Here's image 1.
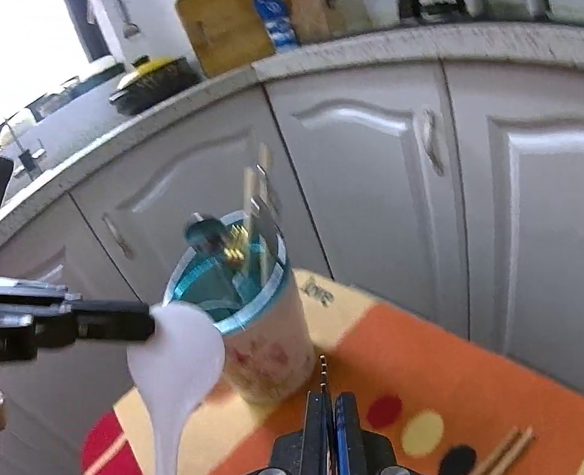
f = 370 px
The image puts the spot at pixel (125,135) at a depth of 63.4 centimetres.
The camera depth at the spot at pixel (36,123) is 96.1 centimetres.
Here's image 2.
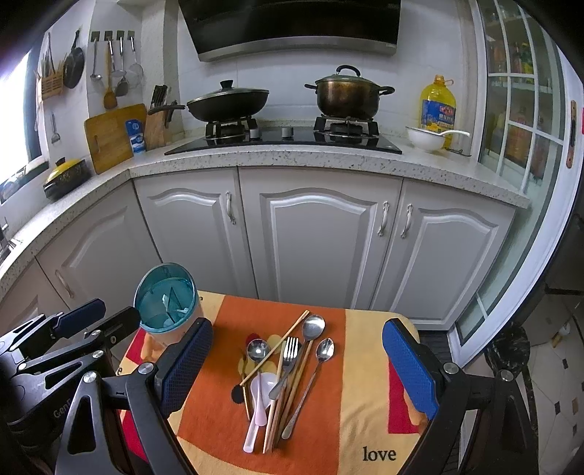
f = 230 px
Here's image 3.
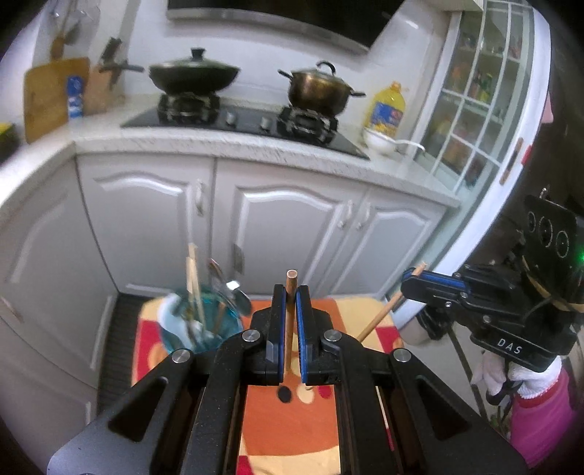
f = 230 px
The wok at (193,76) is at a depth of 48.5 centimetres.
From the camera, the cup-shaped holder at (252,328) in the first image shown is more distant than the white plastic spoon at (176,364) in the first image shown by 8.5 centimetres.
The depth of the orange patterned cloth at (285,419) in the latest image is 29.5 centimetres.
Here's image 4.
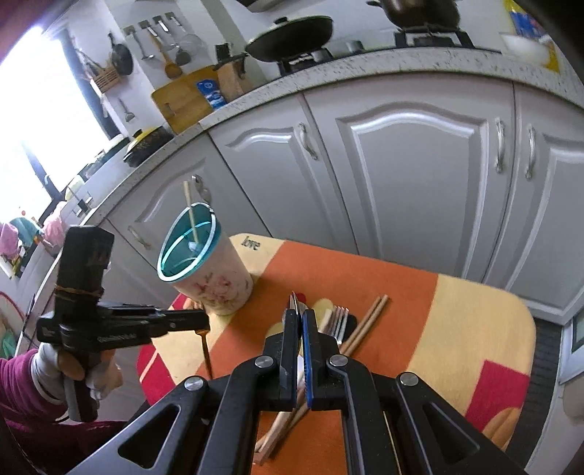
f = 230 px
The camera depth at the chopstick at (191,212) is 32.1 centimetres.
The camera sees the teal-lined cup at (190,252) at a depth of 33.7 centimetres.
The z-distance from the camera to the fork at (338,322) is 25.9 centimetres.
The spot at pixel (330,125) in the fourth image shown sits 44.5 centimetres from the camera.
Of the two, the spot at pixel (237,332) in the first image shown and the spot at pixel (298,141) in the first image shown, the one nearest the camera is the spot at pixel (237,332) in the first image shown.
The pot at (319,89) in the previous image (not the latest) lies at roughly 62.0 centimetres from the camera.
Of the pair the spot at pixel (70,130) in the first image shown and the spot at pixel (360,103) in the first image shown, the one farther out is the spot at pixel (70,130) in the first image shown.
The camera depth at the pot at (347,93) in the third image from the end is 56.0 centimetres.
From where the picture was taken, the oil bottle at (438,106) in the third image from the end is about 62.5 centimetres away.
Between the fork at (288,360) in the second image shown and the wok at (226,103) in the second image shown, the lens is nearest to the fork.
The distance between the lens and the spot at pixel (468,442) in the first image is 22.9 centimetres.
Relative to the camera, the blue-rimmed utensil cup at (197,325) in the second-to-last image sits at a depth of 29.5 centimetres.
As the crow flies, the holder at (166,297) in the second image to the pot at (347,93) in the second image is 74.2 centimetres.
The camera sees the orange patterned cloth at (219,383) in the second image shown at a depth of 32.7 centimetres.
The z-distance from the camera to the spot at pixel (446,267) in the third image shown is 79.8 centimetres.
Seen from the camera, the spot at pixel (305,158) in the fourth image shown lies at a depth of 57.2 centimetres.
